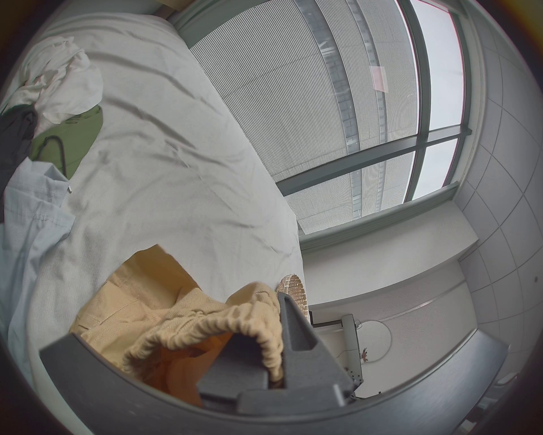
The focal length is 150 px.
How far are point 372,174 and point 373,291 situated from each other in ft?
4.606

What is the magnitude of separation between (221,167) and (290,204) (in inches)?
45.75

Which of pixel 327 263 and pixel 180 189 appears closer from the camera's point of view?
pixel 180 189

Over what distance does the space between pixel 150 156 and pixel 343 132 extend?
1.359 metres

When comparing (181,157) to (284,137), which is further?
(284,137)

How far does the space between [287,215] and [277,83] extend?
103.4 cm

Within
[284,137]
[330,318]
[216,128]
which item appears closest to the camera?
[216,128]

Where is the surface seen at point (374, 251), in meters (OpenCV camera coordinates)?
(1.395, 0.460, 1.695)

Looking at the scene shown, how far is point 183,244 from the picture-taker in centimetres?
28.6

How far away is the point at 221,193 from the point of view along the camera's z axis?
46.4 cm

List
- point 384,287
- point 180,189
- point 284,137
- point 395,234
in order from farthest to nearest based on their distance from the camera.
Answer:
point 395,234, point 384,287, point 284,137, point 180,189

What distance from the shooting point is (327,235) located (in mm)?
1825

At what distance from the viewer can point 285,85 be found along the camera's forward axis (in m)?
0.814

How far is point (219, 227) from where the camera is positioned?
415mm

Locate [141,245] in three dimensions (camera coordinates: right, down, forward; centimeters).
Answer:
(-22.5, 4.8, 20.0)

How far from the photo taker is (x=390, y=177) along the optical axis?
133.6 cm

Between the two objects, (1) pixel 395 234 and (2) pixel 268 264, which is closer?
(2) pixel 268 264

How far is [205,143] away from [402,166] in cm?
189.1

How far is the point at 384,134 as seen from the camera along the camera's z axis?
1053mm

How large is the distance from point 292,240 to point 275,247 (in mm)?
455

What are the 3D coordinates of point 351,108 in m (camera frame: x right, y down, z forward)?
(0.647, -0.884, 0.922)

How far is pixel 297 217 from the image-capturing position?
1748mm

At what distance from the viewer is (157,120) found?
272mm
